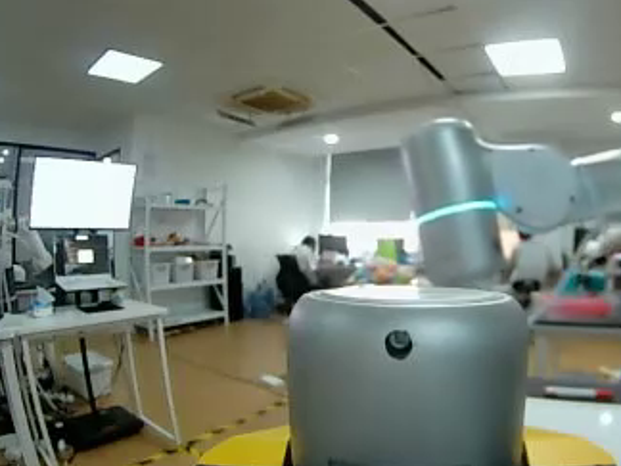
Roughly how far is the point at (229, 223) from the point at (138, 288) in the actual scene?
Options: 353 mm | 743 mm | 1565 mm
1565 mm
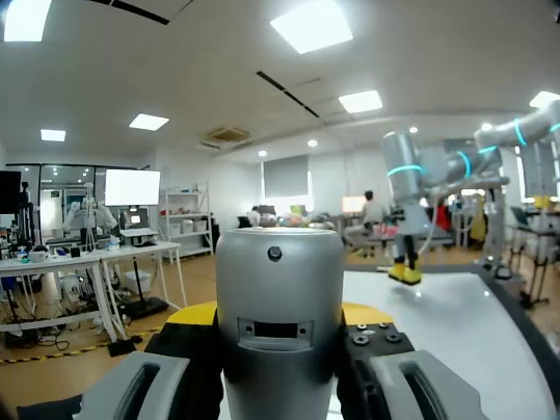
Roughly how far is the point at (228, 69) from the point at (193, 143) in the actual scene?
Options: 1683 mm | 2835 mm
2835 mm
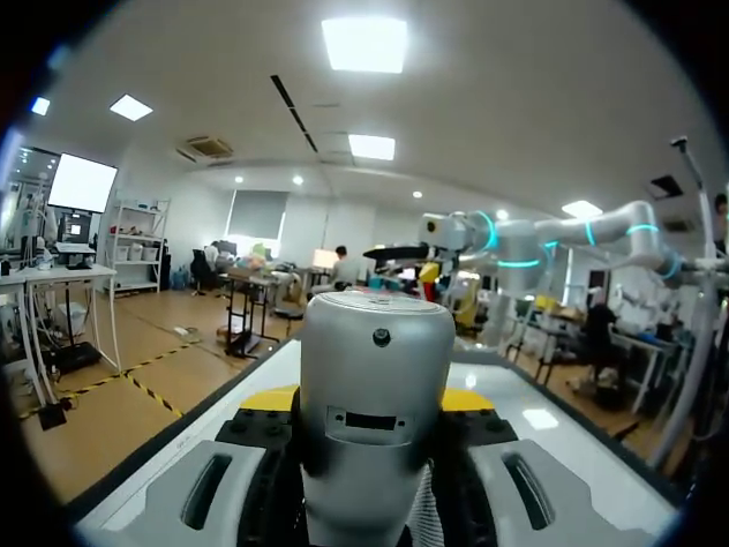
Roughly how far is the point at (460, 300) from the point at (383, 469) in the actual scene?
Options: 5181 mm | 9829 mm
5181 mm
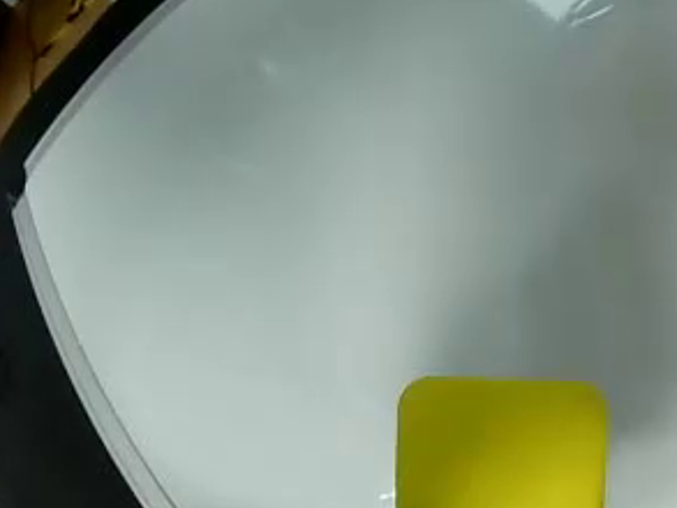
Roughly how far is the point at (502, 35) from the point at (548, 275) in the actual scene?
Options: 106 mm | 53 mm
106 mm
